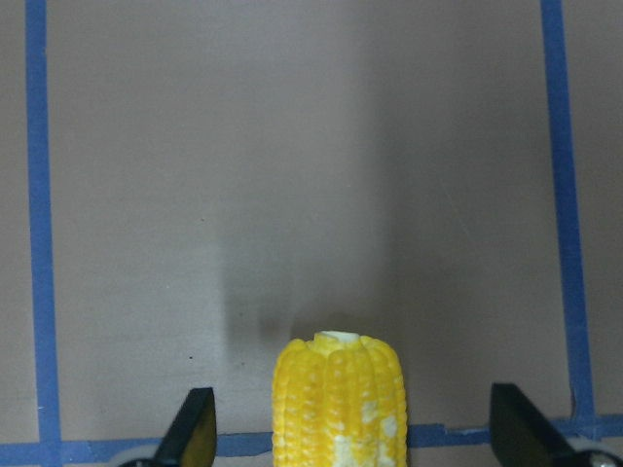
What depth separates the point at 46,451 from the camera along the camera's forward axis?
0.660 feet

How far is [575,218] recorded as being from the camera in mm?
202

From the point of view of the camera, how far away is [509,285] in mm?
201

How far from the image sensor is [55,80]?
208 millimetres

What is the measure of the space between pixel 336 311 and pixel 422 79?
11.3 cm

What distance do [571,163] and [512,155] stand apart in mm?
27

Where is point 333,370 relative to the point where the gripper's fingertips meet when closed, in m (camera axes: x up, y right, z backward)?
(0.010, -0.006, 0.002)

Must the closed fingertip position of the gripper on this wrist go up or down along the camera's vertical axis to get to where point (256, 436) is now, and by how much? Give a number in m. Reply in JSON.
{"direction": "down", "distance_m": 0.032}

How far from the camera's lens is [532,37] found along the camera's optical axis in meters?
0.206

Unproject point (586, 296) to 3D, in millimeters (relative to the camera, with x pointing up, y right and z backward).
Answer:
(-27, 121, -201)

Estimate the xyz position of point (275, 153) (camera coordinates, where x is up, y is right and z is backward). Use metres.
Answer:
(0.037, -0.017, -0.205)

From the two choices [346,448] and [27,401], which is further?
[27,401]

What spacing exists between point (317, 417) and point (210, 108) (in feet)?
0.460

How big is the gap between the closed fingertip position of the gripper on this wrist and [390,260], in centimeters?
6.6

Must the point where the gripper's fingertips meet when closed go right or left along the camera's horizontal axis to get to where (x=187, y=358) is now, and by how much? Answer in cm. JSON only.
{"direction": "left", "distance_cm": 6.9}

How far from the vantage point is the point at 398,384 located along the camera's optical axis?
16.5 cm

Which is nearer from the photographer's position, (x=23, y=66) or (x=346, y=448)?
(x=346, y=448)

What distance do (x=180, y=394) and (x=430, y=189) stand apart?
14.5 cm

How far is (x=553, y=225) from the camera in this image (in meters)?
0.202

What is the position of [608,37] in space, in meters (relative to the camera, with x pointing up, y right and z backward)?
(0.091, 0.135, -0.205)

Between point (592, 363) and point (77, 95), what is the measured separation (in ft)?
0.860

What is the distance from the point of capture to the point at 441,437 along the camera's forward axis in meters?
0.199

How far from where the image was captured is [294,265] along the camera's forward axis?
0.203 metres

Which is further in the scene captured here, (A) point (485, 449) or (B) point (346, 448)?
(A) point (485, 449)

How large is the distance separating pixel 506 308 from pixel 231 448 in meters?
0.137
